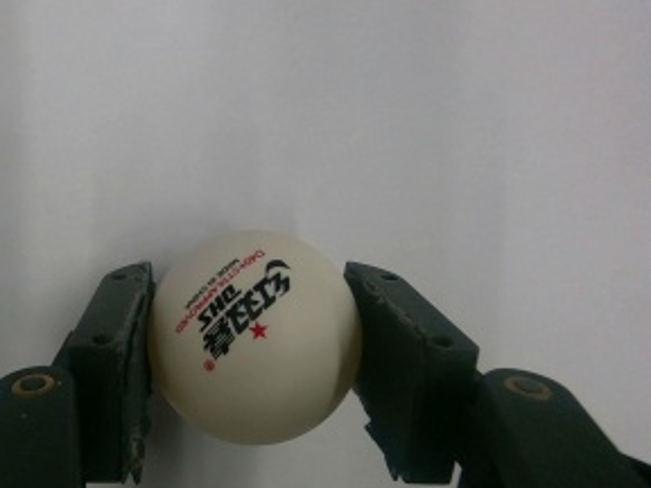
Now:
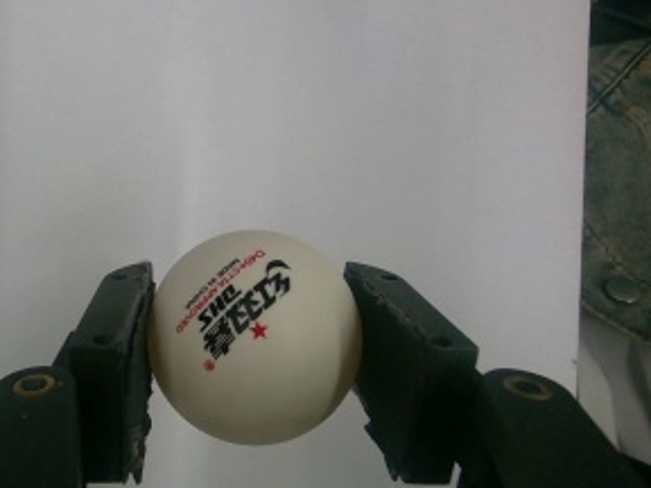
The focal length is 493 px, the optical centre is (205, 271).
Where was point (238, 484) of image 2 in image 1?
out of view
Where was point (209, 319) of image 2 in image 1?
on the gripper
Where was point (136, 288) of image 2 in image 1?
on the gripper
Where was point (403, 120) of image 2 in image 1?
[519, 191]
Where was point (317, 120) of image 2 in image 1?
[400, 198]
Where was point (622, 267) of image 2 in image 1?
out of view
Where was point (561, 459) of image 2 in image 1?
on the gripper
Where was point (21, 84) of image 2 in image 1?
out of view
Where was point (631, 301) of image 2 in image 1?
out of view
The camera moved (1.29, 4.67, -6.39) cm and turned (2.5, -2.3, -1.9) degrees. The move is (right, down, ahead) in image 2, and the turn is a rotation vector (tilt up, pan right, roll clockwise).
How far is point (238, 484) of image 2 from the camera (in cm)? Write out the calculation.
In image 1: out of view, so can't triangulate
Estimated depth ≈ 18.9 cm
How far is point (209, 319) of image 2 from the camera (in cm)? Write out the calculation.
In image 1: it moves with the camera, so can't triangulate
Estimated depth ≈ 6.9 cm
